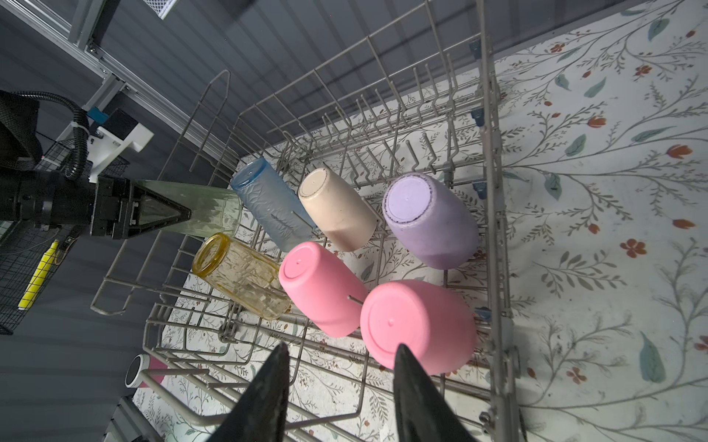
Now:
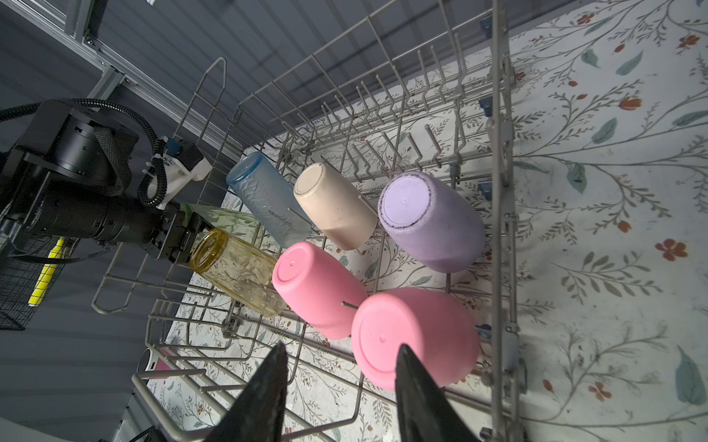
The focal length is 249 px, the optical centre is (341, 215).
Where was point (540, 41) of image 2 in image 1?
[519, 66]
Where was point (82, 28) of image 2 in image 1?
[86, 37]
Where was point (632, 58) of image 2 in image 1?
[598, 83]
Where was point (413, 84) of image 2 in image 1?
[406, 100]
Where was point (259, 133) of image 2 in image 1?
[258, 143]
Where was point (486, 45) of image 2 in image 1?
[474, 66]
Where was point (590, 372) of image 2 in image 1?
[568, 359]
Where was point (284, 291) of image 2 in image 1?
[291, 287]
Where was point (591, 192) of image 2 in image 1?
[565, 199]
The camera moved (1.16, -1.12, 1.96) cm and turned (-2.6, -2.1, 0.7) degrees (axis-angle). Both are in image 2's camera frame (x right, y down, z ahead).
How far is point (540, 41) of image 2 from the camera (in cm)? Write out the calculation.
Same point in image 1: (519, 66)
Lens distortion: small, but non-square pixels can throw off triangulation
Depth ≈ 35.1 cm
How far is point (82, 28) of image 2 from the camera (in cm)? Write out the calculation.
Same point in image 1: (86, 37)
Lens distortion: small, but non-square pixels can throw off triangulation
Depth ≈ 58.0 cm
